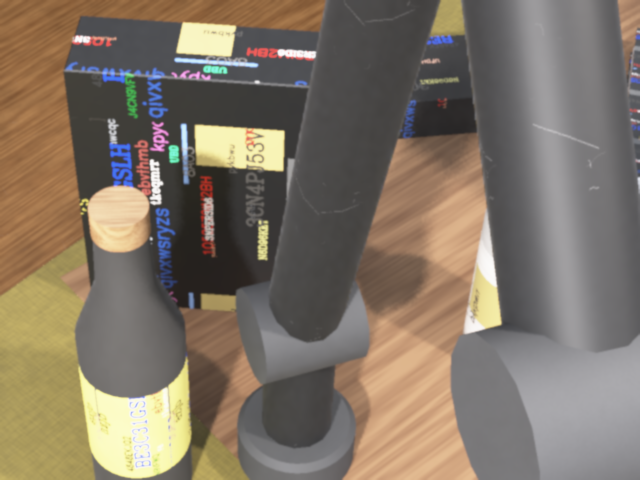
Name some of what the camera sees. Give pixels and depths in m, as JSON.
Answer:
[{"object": "box", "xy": [191, 141], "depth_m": 0.794}]

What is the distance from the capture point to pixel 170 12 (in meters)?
2.396

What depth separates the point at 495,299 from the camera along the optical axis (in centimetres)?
82.5

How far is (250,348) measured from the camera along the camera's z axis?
2.410 feet

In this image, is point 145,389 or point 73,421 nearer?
point 145,389

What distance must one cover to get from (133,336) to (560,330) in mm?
366

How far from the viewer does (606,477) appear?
13.94 inches

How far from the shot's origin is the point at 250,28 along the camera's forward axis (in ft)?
2.611

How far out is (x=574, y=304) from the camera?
35.3cm

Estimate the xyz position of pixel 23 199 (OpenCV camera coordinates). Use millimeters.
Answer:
(-464, -63, 2037)

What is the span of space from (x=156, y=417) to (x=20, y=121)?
5.010 ft

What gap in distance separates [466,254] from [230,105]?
25.8 centimetres

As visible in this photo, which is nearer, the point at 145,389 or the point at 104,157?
the point at 145,389

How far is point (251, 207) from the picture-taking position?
831 millimetres

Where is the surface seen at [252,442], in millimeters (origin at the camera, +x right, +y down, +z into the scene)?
(-41, 122, 786)

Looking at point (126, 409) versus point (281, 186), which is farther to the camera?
point (281, 186)

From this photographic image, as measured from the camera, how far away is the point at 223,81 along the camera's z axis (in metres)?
0.760

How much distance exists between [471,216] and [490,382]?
24.63 inches
